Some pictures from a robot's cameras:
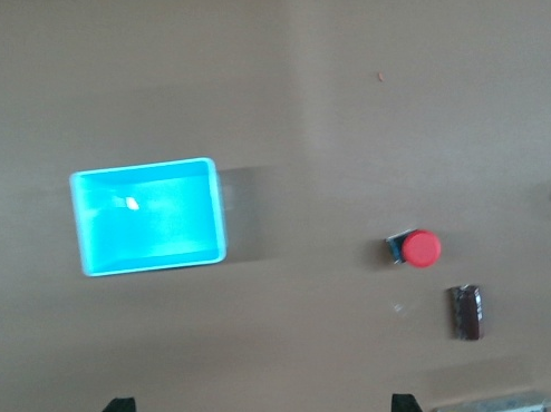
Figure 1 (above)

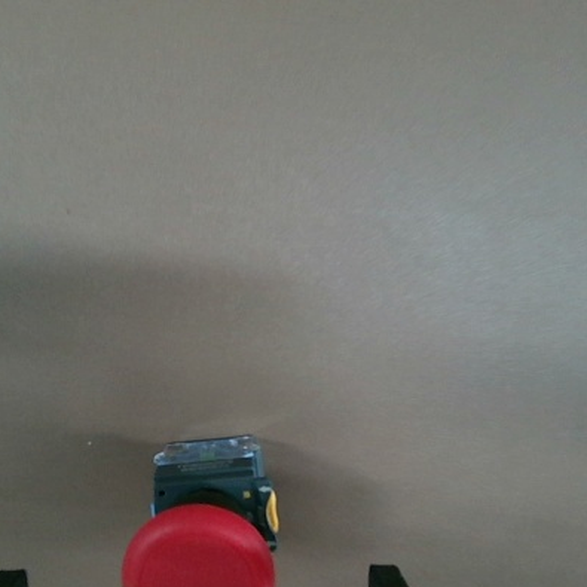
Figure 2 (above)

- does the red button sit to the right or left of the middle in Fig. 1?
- right
